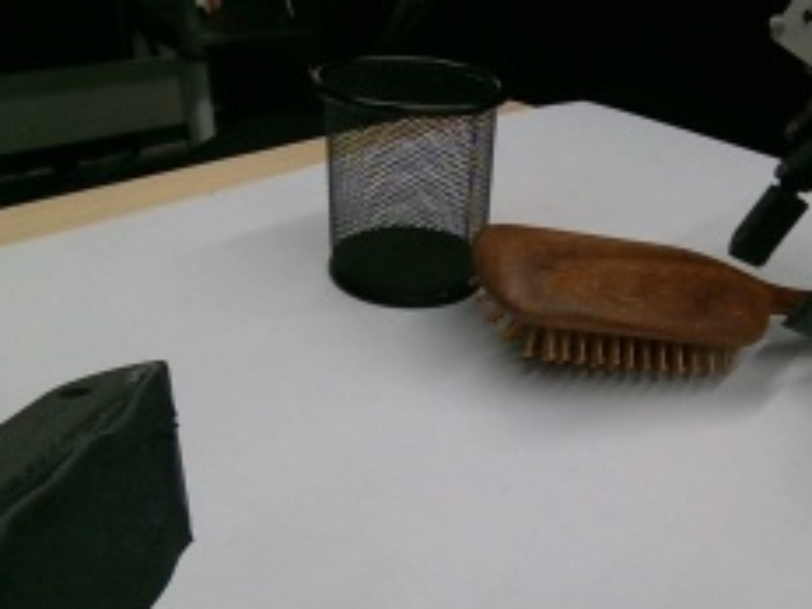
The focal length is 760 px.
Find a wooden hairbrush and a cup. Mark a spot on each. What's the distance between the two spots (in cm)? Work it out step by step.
Wooden hairbrush: pixel (610, 302), depth: about 31.1 cm
Cup: pixel (383, 204), depth: about 34.7 cm
Gap in the image plane: about 11.0 cm
Depth gap = 34.7 - 31.1 = 3.6 cm
Straight-line distance = sqrt(gap in the image plane^2 + depth gap^2) = sqrt(11.0^2 + 3.6^2) = 11.6 cm
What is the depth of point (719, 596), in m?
0.245
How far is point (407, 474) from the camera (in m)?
0.278
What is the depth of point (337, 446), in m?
0.288
